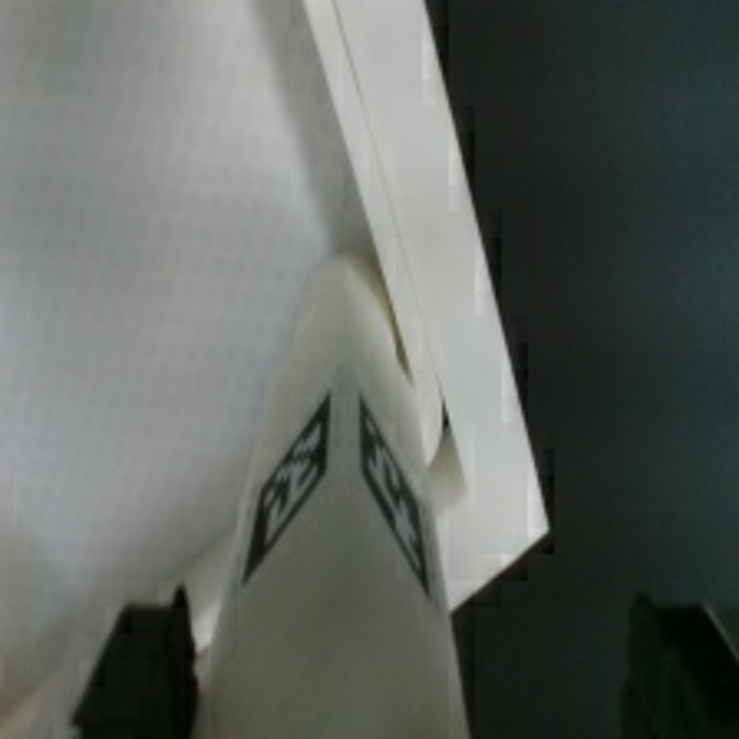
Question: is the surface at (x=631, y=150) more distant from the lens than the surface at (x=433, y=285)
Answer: Yes

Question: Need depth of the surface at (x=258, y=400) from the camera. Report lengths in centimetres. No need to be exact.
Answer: Approx. 18 cm

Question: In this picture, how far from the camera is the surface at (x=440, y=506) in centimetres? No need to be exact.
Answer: Approx. 16 cm

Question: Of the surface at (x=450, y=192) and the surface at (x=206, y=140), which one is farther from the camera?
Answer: The surface at (x=206, y=140)

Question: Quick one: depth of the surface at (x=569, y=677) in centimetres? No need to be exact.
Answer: Approx. 21 cm

